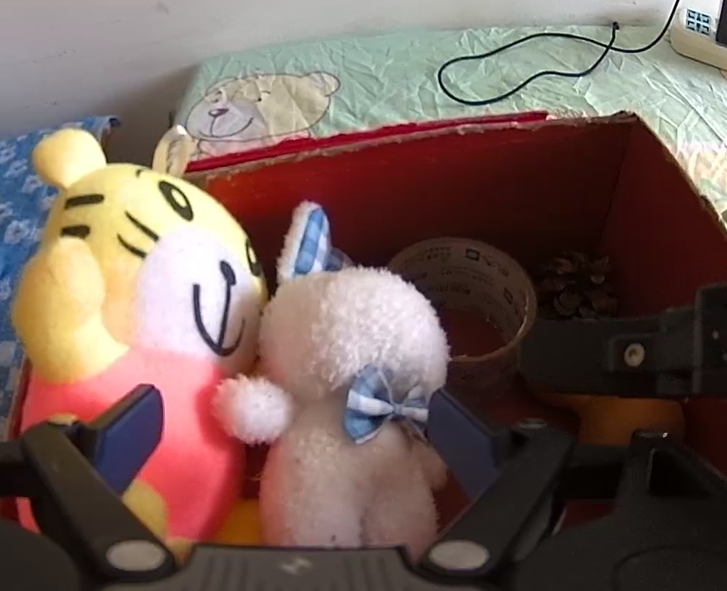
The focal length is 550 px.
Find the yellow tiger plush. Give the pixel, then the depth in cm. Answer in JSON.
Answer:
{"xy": [136, 288], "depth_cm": 17.4}

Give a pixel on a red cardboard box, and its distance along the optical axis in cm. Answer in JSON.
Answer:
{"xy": [661, 184], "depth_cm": 23.9}

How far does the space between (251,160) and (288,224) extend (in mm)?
41

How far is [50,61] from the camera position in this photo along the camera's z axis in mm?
564

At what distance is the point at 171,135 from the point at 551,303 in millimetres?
222

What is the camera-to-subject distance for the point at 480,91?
0.50 meters

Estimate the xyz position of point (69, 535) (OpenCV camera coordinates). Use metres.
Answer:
(-0.040, 0.034, 0.064)

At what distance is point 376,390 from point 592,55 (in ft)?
1.71

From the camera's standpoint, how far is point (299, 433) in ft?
0.61

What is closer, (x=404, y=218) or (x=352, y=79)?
(x=404, y=218)

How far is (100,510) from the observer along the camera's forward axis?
0.07m

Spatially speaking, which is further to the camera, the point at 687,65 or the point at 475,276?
the point at 687,65

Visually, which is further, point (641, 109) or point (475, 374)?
point (641, 109)

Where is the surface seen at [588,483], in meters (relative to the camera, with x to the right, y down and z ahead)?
(0.042, 0.035, 0.091)

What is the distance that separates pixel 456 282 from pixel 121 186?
7.78 inches

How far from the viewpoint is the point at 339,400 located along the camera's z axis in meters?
0.19

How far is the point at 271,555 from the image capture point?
2.44 inches

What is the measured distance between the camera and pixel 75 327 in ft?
0.48

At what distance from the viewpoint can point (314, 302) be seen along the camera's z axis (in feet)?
0.64

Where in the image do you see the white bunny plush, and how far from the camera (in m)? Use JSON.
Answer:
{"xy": [343, 362], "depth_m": 0.187}
